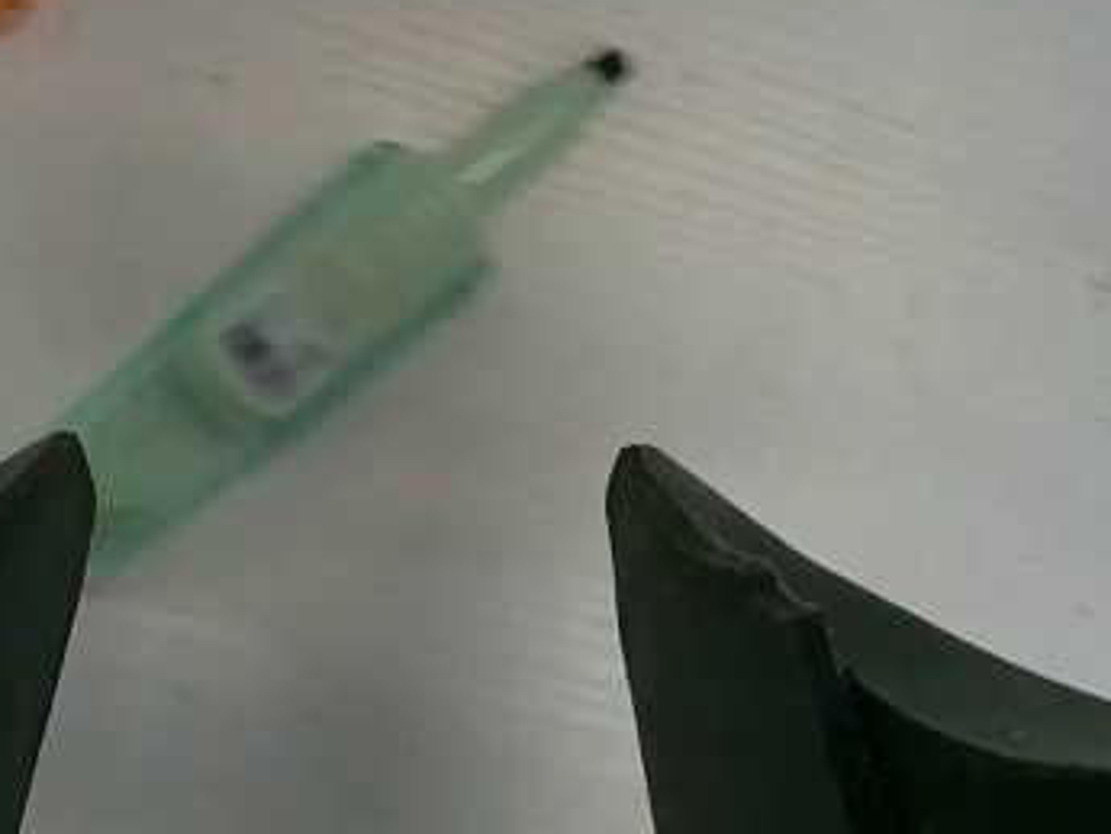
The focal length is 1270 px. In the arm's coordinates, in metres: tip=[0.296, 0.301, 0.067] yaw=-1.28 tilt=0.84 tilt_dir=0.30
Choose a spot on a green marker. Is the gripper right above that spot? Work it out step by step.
Green marker: at (375, 255)
Spot straight below the gripper: (364, 427)
Error right in the image ≈ 0.002 m
Error up in the image ≈ 0.027 m
Image right, in the arm's axes = (cos(yaw), sin(yaw)) = (cos(-1.28), sin(-1.28)) = (0.287, -0.958)
Image up, in the arm's axes = (-sin(yaw), cos(yaw)) = (0.958, 0.287)
Move = error right × image right + error up × image up = 0.002 × (0.287, -0.958) + 0.027 × (0.958, 0.287) = (0.026, 0.006) m
New position = tip + move = (0.296, 0.301) + (0.026, 0.006) = (0.322, 0.307) m
Length of the move = √(0.026² + 0.006²) = 0.027 m
Lined up (within 0.02 m)? 0.027 ≥ 0.02, so no
